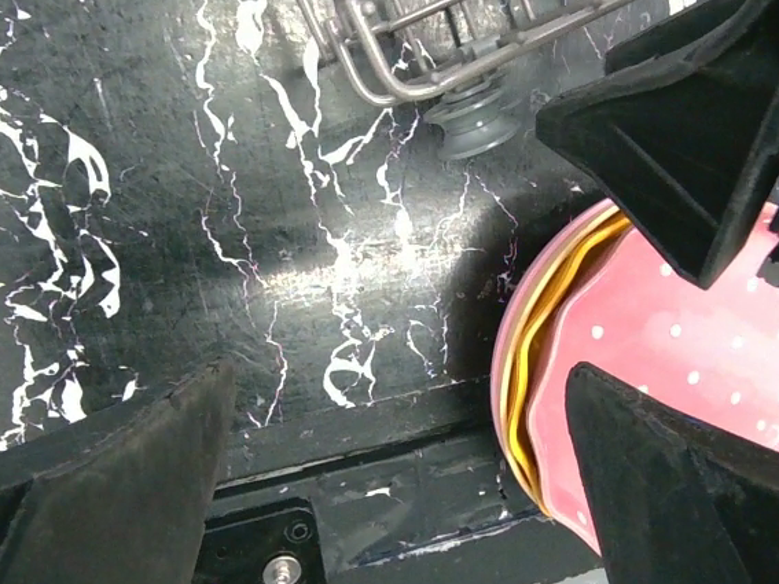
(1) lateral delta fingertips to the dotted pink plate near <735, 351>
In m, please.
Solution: Right: 0.177 meters
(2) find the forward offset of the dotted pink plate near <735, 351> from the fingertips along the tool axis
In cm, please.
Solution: 9.9 centimeters
